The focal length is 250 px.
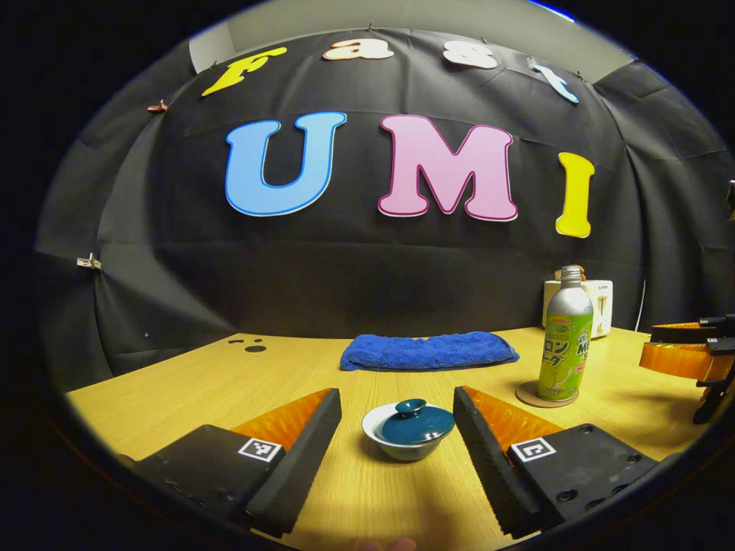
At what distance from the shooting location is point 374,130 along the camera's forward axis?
0.543 metres

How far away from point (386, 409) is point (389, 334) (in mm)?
451

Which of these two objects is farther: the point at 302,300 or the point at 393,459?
the point at 302,300

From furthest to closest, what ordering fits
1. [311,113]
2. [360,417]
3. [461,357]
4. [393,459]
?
[311,113], [461,357], [360,417], [393,459]

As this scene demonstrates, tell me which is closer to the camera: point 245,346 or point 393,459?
point 393,459

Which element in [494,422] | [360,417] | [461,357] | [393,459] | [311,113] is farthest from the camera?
[311,113]

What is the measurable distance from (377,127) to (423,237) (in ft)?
1.182

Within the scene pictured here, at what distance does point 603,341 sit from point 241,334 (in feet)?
3.381

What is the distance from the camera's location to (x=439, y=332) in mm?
661

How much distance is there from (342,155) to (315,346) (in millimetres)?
551

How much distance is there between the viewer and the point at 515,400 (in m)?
0.252

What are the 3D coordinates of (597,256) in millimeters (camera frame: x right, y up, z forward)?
(788, 83, 579)

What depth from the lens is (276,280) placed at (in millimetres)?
622

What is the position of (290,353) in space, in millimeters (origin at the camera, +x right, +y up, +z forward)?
(-189, -208, 546)

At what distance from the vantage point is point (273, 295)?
0.632 m

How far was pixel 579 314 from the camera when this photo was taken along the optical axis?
0.201 metres

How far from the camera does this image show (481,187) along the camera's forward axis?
572 millimetres

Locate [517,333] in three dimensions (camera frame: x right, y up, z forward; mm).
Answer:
(437, -196, 620)

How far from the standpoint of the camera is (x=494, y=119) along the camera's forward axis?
0.534 metres

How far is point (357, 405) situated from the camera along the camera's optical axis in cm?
29.9

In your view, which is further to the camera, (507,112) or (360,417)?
(507,112)

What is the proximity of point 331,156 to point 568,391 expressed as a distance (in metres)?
0.700

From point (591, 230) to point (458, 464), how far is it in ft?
2.880
